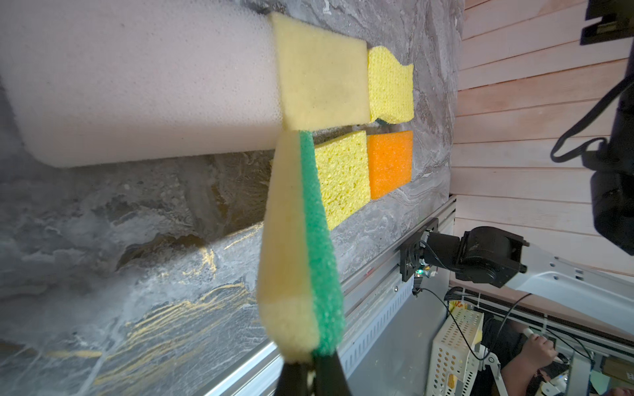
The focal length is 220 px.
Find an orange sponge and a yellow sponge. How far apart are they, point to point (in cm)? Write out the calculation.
Orange sponge: pixel (388, 146), depth ~ 26.9 cm
Yellow sponge: pixel (342, 154), depth ~ 21.2 cm
Offset in the image plane ~ 6.7 cm
Depth offset = 26.9 - 21.2 = 5.7 cm
Distance = sqrt(offset in the image plane**2 + depth offset**2) = sqrt(6.7**2 + 5.7**2) = 8.8 cm
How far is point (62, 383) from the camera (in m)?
0.103
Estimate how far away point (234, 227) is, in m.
0.156
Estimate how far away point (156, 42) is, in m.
0.098
